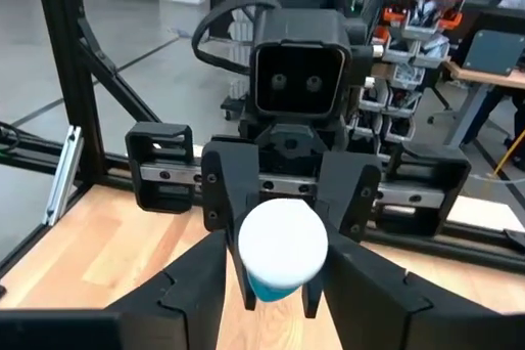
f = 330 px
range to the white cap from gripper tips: 3.0 centimeters
